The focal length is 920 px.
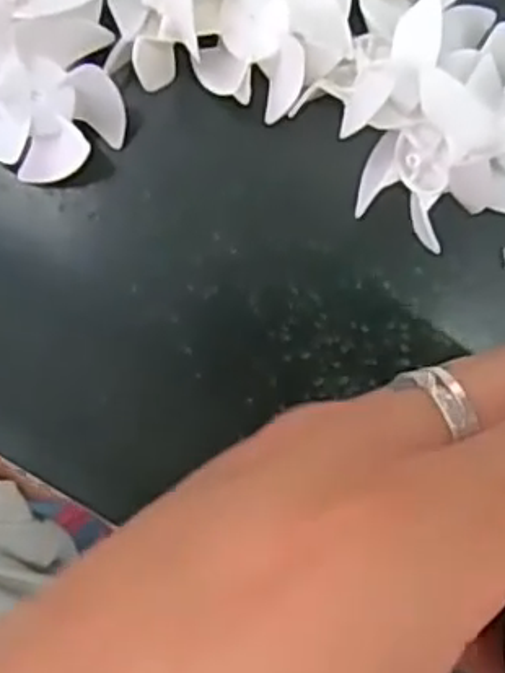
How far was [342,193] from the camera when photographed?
0.806 ft

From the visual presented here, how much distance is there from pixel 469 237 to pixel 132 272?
9.1 centimetres

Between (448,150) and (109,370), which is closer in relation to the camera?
(448,150)

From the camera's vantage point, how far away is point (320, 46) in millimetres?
225

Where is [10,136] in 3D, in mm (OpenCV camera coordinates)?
(-59, -48, 232)

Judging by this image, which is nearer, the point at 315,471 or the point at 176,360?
the point at 315,471

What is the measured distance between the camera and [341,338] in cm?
25.0

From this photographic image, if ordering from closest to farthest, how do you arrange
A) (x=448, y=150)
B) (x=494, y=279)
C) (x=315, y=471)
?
1. (x=315, y=471)
2. (x=448, y=150)
3. (x=494, y=279)

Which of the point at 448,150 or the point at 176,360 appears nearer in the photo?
the point at 448,150

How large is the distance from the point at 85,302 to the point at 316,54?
8.8cm

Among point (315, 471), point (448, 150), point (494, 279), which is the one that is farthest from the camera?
point (494, 279)

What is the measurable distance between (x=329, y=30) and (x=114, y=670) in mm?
155

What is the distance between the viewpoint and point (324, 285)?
249 mm

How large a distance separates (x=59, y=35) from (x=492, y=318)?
0.13 metres

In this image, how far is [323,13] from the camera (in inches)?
8.70

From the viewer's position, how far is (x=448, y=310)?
248 mm

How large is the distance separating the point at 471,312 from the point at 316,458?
4.75 inches

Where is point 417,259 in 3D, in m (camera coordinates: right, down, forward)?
(0.045, -0.020, 0.248)

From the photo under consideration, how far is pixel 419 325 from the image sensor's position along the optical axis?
0.25m

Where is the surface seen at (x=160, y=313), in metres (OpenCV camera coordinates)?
(-0.025, -0.006, 0.251)

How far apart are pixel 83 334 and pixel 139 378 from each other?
0.02 m

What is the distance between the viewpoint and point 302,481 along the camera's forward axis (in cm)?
13.7

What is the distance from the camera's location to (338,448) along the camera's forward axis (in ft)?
0.47
